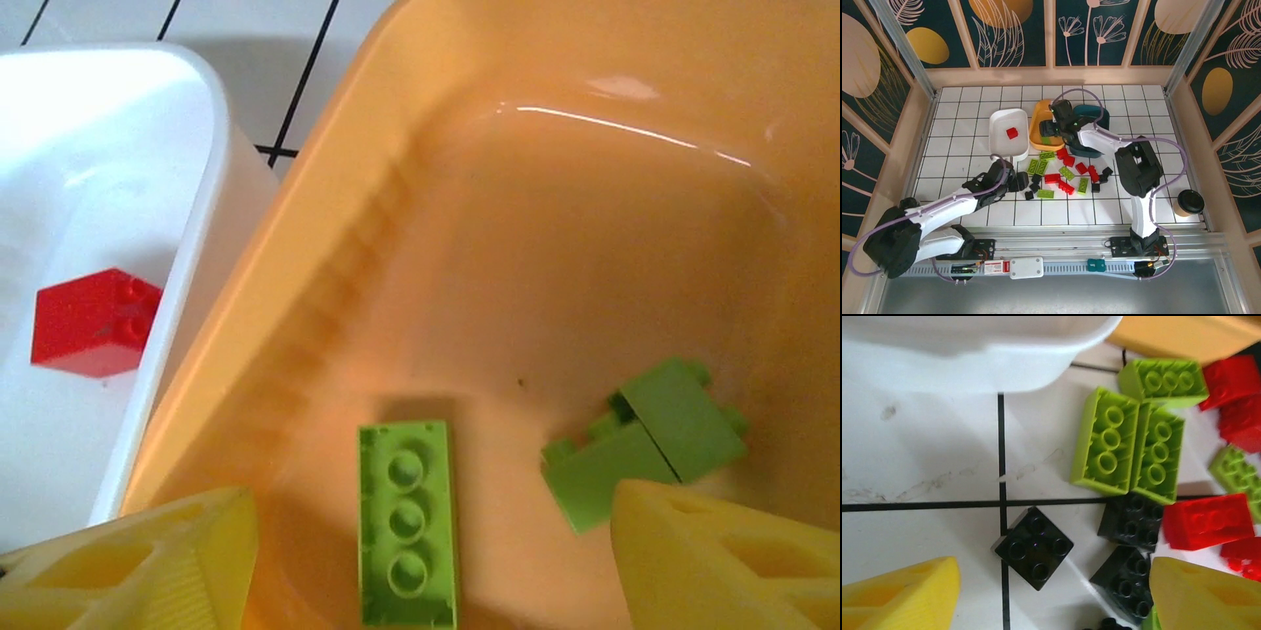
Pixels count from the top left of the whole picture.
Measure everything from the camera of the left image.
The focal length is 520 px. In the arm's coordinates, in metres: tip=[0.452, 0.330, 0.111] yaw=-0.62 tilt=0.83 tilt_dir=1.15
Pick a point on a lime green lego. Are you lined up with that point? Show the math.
Lime green lego: at (407, 523)
Spot straight below the gripper: (489, 509)
Gap right in the image ≈ -0.027 m
Gap up in the image ≈ -0.004 m
Image right, in the arm's axes = (cos(yaw), sin(yaw)) = (cos(-0.62), sin(-0.62)) = (0.814, -0.581)
Image up, in the arm's axes = (-sin(yaw), cos(yaw)) = (0.581, 0.814)
Move = gap right × image right + gap up × image up = -0.027 × (0.814, -0.581) + (-0.004) × (0.581, 0.814) = (-0.024, 0.012) m
Target = tip + move = (0.452, 0.330) + (-0.024, 0.012) = (0.428, 0.342) m
Distance to move = √((-0.024)² + 0.012²) = 0.027 m
Lined up (within 0.02 m)? 0.027 ≥ 0.02, so no
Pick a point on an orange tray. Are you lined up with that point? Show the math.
Orange tray: at (525, 197)
Spot straight below the gripper: (489, 509)
Gap right in the image ≈ 0.022 m
Gap up in the image ≈ 0.115 m
Image right, in the arm's axes = (cos(yaw), sin(yaw)) = (cos(-0.62), sin(-0.62)) = (0.814, -0.581)
Image up, in the arm's axes = (-sin(yaw), cos(yaw)) = (0.581, 0.814)
Move = gap right × image right + gap up × image up = 0.022 × (0.814, -0.581) + 0.115 × (0.581, 0.814) = (0.085, 0.081) m
Target = tip + move = (0.452, 0.330) + (0.085, 0.081) = (0.537, 0.411) m
Distance to move = √(0.085² + 0.081²) = 0.117 m
Lined up (within 0.02 m)? 0.117 ≥ 0.02, so no
